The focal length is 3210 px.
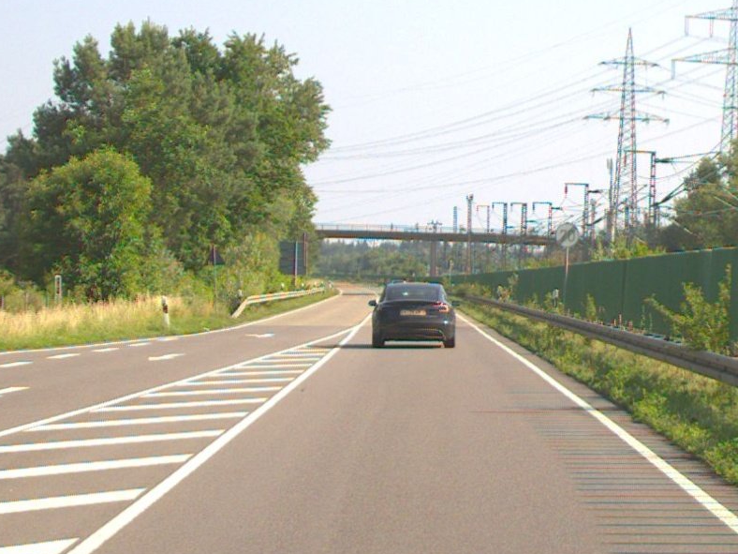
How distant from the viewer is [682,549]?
17.9m

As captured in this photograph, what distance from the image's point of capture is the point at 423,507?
68.4 ft

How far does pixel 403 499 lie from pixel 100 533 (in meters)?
3.46

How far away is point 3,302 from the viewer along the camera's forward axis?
7556 centimetres

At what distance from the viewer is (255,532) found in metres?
19.0

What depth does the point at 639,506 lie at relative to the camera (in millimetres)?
21000

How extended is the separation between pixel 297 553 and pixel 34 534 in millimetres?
1977

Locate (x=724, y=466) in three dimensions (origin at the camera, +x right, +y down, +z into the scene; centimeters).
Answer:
(286, 151, 2570)

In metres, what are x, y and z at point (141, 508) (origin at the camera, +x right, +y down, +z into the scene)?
(-1.44, 1.46, 20.37)

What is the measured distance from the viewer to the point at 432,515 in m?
20.3

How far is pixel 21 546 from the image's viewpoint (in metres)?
17.8

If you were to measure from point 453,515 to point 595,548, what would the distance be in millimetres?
2475

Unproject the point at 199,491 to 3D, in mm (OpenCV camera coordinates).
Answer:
(-1174, 1486, 22372)

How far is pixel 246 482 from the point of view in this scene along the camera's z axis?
23551 millimetres

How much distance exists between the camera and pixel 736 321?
37.3 metres
